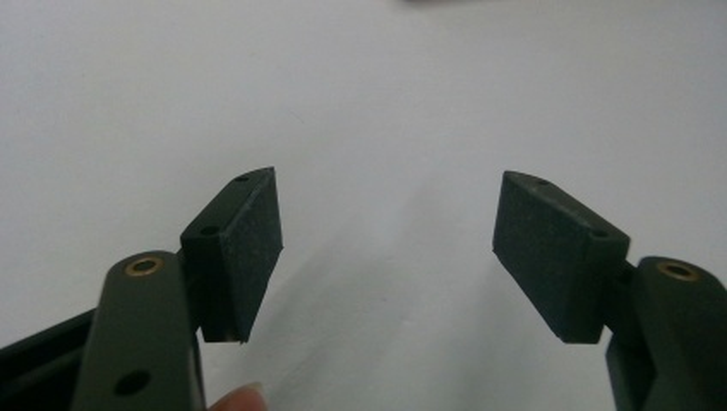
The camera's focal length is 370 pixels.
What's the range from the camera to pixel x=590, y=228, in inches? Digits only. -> 2.8
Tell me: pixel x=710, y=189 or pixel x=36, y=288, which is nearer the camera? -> pixel x=36, y=288
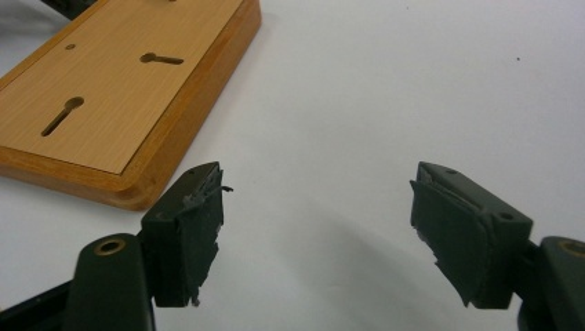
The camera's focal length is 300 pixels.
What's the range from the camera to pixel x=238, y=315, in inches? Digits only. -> 4.5
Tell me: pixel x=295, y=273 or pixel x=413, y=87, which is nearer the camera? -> pixel x=295, y=273
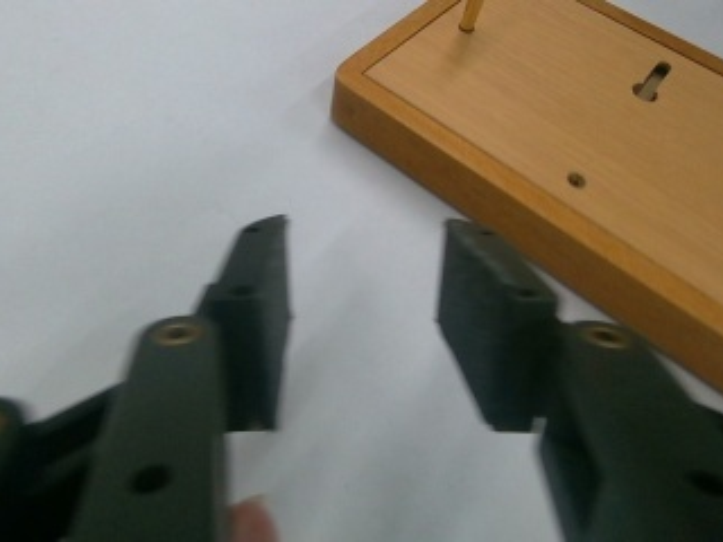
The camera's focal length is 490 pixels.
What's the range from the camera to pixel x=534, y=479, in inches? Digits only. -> 5.2
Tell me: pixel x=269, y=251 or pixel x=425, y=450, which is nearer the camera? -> pixel x=269, y=251
